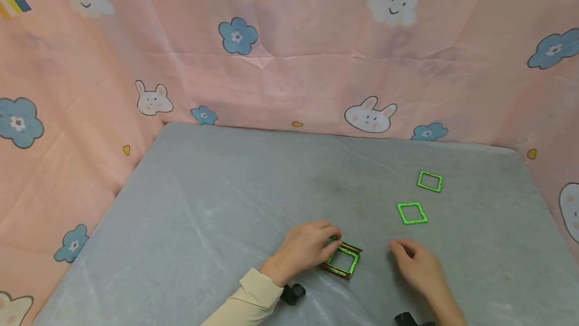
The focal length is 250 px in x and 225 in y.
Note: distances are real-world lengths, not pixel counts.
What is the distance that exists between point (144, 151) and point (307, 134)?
1.524 feet

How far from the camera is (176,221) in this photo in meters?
0.567

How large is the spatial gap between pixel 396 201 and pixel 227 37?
55.7 cm

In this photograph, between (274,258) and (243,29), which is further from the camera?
(243,29)

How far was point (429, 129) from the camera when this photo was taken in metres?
0.658

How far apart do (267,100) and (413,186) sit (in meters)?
0.432

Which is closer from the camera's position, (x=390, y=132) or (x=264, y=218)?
(x=264, y=218)

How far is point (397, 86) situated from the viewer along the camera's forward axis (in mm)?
583

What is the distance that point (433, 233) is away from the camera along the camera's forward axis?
1.726 feet

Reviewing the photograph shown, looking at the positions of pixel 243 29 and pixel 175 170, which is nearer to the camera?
pixel 243 29

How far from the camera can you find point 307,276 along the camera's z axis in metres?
0.477

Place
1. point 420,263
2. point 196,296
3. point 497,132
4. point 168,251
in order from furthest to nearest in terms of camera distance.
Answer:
1. point 497,132
2. point 168,251
3. point 196,296
4. point 420,263

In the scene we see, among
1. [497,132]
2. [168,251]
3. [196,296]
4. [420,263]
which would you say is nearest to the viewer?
[420,263]

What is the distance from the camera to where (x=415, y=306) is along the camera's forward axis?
1.445ft

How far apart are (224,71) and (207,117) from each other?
177 mm

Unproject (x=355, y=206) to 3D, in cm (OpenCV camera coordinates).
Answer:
(15.1, 11.1, 57.1)

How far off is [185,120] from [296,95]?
36.0cm

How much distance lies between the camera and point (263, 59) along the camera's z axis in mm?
570

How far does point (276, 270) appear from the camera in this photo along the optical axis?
0.400 meters

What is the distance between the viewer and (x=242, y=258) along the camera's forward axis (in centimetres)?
51.0

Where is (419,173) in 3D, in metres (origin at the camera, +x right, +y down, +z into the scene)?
(0.327, 0.030, 0.621)

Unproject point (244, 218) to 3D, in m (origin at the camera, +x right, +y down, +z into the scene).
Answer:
(-0.103, 0.139, 0.564)

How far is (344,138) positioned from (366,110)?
0.115 m
